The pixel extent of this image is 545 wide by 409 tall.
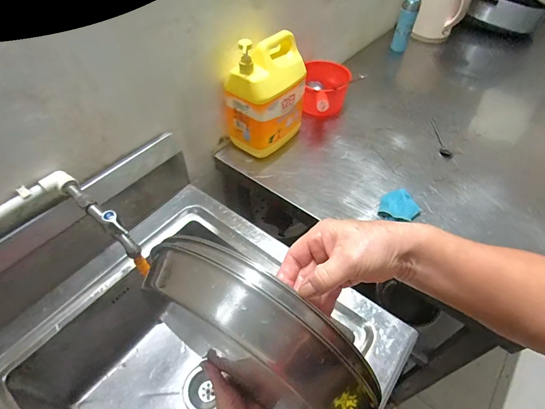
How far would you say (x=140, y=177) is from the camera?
0.714 m

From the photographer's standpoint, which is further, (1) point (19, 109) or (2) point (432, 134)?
(2) point (432, 134)

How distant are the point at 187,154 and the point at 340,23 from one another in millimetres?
726

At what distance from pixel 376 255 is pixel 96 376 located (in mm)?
815

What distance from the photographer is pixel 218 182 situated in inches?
37.80

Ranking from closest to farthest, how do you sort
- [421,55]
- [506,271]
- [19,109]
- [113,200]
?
[506,271] → [19,109] → [113,200] → [421,55]

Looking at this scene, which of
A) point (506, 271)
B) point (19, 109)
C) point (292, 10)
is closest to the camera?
point (506, 271)

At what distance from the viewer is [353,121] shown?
3.264 feet

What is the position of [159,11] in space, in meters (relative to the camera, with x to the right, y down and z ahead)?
(-0.218, -0.374, 0.632)

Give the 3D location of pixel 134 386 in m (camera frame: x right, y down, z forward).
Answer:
(-0.329, 0.435, 0.779)

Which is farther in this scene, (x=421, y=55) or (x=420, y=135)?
(x=421, y=55)

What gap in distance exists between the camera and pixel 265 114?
790 mm

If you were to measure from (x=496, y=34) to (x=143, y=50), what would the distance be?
5.049ft

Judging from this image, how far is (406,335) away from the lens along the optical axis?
59.3cm

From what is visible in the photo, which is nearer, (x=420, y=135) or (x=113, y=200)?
(x=113, y=200)

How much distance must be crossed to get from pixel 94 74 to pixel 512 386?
139.2 cm

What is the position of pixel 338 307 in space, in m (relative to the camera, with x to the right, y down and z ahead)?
(0.128, 0.200, 0.633)

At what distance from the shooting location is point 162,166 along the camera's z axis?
76.1cm

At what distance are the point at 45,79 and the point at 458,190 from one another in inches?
35.42

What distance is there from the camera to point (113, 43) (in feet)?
1.971

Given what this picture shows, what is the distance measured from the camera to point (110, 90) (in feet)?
2.049

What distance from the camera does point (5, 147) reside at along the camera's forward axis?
51.8cm

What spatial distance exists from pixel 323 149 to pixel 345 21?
0.533 meters
